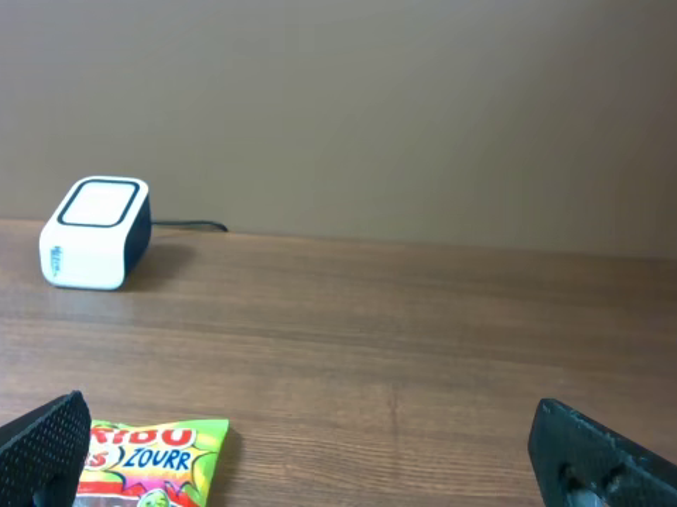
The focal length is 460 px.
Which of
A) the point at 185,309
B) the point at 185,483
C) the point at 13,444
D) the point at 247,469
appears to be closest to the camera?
the point at 13,444

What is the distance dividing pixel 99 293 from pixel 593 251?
2.135ft

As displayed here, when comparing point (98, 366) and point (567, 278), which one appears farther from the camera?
point (567, 278)

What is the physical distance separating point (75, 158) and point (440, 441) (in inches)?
22.23

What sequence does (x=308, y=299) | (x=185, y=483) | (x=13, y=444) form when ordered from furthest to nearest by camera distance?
(x=308, y=299)
(x=185, y=483)
(x=13, y=444)

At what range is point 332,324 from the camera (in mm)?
453

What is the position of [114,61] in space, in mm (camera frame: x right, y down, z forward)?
(-274, -236, 540)

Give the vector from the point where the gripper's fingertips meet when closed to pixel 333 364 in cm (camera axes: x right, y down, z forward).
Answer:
(0.1, 6.2, 30.3)

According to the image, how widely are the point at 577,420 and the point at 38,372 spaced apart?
39.7 centimetres

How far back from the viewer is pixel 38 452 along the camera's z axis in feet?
0.24

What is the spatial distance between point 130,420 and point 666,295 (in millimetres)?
607

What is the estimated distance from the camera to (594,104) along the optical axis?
1.919ft

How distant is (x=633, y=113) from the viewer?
591 millimetres

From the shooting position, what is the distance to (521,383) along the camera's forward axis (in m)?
0.40

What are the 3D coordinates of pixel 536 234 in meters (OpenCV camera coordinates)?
(0.278, -0.027, 0.661)

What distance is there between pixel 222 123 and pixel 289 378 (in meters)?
0.35

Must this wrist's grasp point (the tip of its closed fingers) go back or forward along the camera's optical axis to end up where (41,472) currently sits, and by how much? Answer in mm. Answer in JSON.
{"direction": "back", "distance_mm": 18}

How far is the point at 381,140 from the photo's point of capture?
0.59 metres

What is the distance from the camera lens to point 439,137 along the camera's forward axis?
596 millimetres

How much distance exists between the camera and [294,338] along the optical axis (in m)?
0.42

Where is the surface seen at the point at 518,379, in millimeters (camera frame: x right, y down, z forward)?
(154, 108, 402)

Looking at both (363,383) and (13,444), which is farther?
(363,383)

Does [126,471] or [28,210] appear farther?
[28,210]

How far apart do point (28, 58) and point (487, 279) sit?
24.61 inches

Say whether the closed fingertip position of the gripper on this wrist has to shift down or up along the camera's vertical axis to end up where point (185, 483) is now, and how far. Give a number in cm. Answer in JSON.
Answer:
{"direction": "down", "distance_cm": 9.4}

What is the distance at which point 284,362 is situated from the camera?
1.293ft

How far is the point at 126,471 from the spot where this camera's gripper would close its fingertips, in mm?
211
